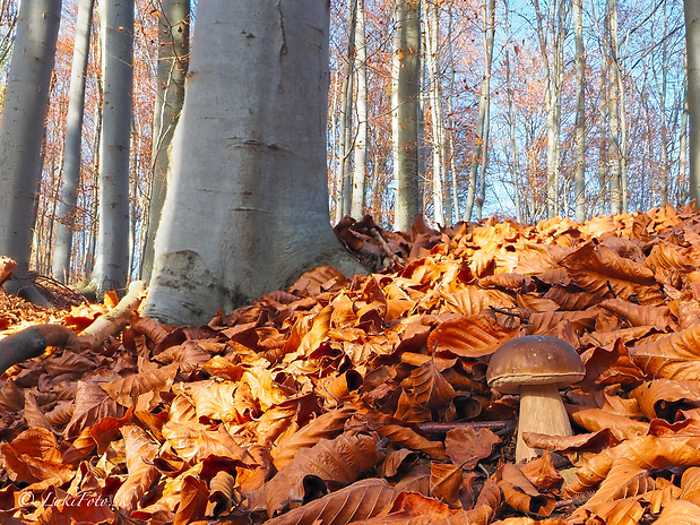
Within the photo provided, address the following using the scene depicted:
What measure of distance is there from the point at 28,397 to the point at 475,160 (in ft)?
39.2

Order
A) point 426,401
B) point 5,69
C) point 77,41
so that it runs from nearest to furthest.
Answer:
point 426,401
point 77,41
point 5,69

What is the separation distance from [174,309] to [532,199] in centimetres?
2007

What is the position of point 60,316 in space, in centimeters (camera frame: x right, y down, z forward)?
(-249, 46, 436)

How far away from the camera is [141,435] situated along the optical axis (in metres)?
1.67

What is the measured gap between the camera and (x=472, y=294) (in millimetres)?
1889

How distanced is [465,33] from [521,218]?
25.8 feet

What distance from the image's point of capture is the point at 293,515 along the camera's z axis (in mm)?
1080

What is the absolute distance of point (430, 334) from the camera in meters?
1.60

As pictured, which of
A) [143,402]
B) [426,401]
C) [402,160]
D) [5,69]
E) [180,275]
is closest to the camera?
[426,401]

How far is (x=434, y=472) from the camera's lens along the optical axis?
3.90ft

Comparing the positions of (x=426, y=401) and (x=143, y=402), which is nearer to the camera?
(x=426, y=401)

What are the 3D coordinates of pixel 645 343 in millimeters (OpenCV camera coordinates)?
(871, 239, 1496)

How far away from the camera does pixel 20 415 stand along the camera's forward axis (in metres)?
2.03

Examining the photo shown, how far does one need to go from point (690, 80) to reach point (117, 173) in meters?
6.73

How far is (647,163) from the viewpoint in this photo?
2890cm

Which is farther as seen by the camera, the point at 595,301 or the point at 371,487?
the point at 595,301

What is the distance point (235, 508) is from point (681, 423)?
3.38ft

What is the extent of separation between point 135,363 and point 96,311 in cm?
135

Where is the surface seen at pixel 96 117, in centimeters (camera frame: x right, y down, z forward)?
(-970, -557, 1943)

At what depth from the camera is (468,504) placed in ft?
3.70

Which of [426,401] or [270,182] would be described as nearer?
[426,401]

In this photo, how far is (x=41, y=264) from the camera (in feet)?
80.6
